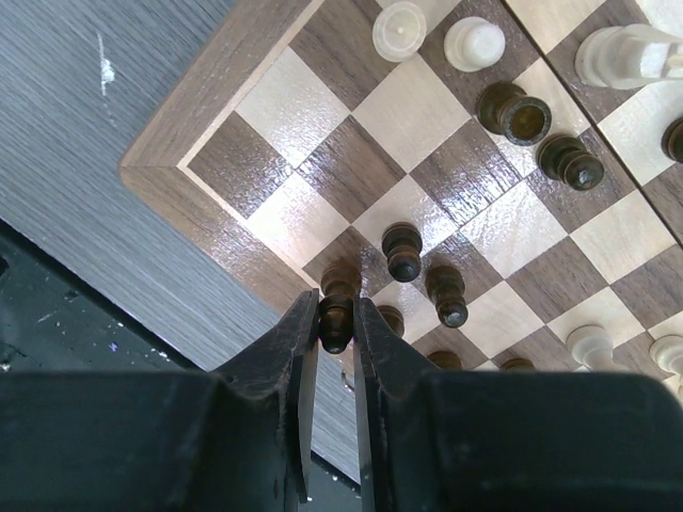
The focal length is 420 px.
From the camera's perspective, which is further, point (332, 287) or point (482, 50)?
point (332, 287)

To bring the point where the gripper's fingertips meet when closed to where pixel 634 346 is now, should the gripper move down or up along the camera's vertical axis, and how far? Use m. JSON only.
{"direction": "down", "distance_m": 0.022}

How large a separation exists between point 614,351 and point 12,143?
0.942 feet

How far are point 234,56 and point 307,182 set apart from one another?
5.0cm

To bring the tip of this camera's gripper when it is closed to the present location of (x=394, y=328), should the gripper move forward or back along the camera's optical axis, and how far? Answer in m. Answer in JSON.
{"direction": "forward", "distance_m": 0.030}

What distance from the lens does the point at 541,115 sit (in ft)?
0.375

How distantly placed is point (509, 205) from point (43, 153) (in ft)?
0.673

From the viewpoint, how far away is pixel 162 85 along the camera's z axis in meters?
0.172

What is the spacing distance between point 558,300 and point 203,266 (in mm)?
165

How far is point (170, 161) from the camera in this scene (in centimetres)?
16.1

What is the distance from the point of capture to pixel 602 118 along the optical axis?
0.464 ft

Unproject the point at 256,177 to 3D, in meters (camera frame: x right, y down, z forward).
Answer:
(-0.033, -0.030, 0.161)

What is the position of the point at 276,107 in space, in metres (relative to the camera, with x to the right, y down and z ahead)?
(-0.024, -0.053, 0.148)

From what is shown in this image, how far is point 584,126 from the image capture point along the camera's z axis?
0.143 m

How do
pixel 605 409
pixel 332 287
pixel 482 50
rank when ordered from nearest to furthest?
pixel 605 409, pixel 482 50, pixel 332 287

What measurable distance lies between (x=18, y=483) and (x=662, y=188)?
188mm

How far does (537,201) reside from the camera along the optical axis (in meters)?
0.156

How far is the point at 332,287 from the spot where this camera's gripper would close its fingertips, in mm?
11

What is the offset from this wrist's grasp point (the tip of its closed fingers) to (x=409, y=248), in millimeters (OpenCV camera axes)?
(26, -21, 0)

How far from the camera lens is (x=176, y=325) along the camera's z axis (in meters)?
0.228

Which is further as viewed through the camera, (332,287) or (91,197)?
(91,197)

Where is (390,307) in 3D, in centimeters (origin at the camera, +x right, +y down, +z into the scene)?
(2.1, 2.3, 18.3)

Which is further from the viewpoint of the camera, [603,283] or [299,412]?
[603,283]

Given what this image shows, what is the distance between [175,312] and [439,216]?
14.9 centimetres

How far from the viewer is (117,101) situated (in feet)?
0.580

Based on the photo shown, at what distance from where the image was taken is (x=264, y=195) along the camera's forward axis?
0.164 meters

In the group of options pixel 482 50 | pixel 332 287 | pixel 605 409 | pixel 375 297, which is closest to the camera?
pixel 605 409
